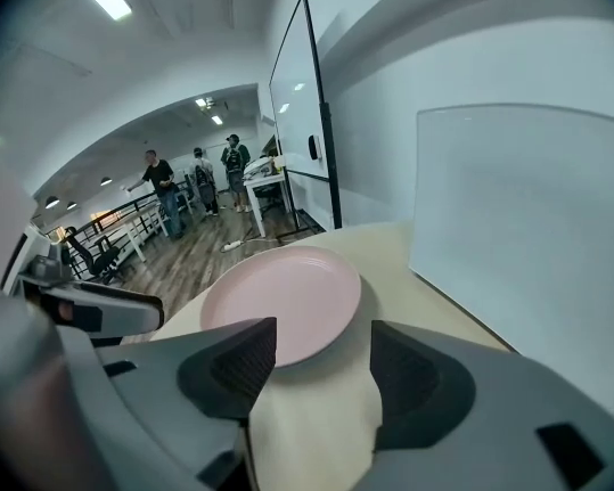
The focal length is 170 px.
[INFO] pink plate (x, y): (285,302)
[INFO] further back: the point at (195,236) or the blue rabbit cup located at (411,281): blue rabbit cup not visible
